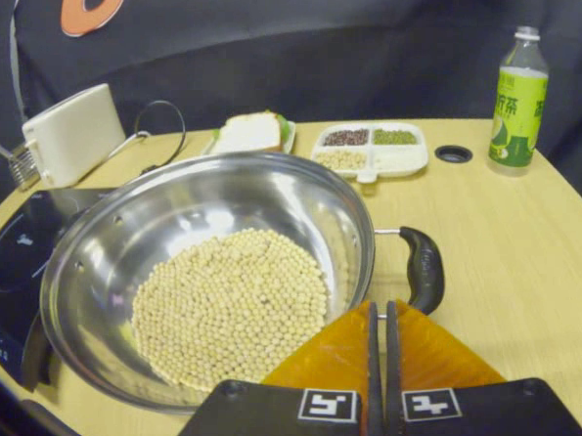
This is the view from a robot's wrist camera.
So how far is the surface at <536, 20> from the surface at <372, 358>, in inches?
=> 30.1
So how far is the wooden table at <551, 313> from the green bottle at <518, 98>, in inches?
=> 10.2
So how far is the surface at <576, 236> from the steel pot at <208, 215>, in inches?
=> 14.5
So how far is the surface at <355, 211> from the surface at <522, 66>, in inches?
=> 10.5
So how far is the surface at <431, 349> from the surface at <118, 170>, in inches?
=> 24.4
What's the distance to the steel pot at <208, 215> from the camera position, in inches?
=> 12.2
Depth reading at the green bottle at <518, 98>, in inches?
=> 9.9
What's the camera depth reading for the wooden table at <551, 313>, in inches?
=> 6.6
